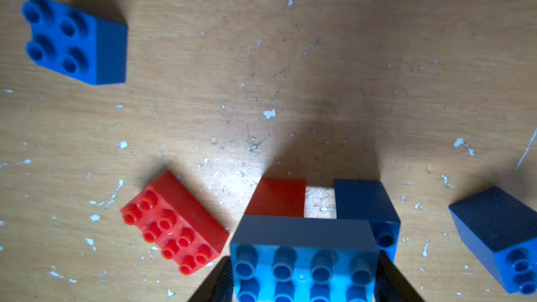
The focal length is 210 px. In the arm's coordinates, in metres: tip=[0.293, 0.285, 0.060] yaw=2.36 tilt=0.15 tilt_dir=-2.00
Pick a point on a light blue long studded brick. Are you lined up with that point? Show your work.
Light blue long studded brick: at (303, 261)
Where the gripper would land: (296, 266)
Gap right in the image ≈ 0.004 m
Gap up in the image ≈ 0.015 m
Image right, in the arm's axes = (cos(yaw), sin(yaw)) = (cos(2.36), sin(2.36)) = (-0.710, 0.704)
Image up, in the arm's axes = (-sin(yaw), cos(yaw)) = (-0.704, -0.710)
Move = gap right × image right + gap up × image up = 0.004 × (-0.710, 0.704) + 0.015 × (-0.704, -0.710) = (-0.013, -0.008) m
Goal = tip + move = (0.293, 0.285) + (-0.013, -0.008) = (0.280, 0.277) m
Distance to move = √((-0.013)² + (-0.008)²) = 0.015 m
Lined up (within 0.02 m)? 0.015 < 0.02, so yes
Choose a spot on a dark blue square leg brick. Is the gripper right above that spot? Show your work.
Dark blue square leg brick: at (363, 201)
Where the gripper would land: (296, 266)
Gap right in the image ≈ 0.035 m
Gap up in the image ≈ 0.017 m
Image right, in the arm's axes = (cos(yaw), sin(yaw)) = (cos(2.36), sin(2.36)) = (-0.710, 0.704)
Image up, in the arm's axes = (-sin(yaw), cos(yaw)) = (-0.704, -0.710)
Move = gap right × image right + gap up × image up = 0.035 × (-0.710, 0.704) + 0.017 × (-0.704, -0.710) = (-0.037, 0.013) m
Goal = tip + move = (0.293, 0.285) + (-0.037, 0.013) = (0.256, 0.298) m
Distance to move = √((-0.037)² + 0.013²) = 0.039 m
Lined up (within 0.02 m)? 0.039 ≥ 0.02, so no
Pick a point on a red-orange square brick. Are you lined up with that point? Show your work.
Red-orange square brick: at (174, 223)
Where the gripper would land: (296, 266)
Gap right in the image ≈ -0.080 m
Gap up in the image ≈ -0.006 m (measured in the arm's xy plane; from this camera angle, the point appears above the landing spot)
Image right, in the arm's axes = (cos(yaw), sin(yaw)) = (cos(2.36), sin(2.36)) = (-0.710, 0.704)
Image up, in the arm's axes = (-sin(yaw), cos(yaw)) = (-0.704, -0.710)
Move = gap right × image right + gap up × image up = -0.080 × (-0.710, 0.704) + (-0.006) × (-0.704, -0.710) = (0.061, -0.052) m
Goal = tip + move = (0.293, 0.285) + (0.061, -0.052) = (0.354, 0.233) m
Distance to move = √(0.061² + (-0.052)²) = 0.080 m
Lined up (within 0.02 m)? 0.080 ≥ 0.02, so no
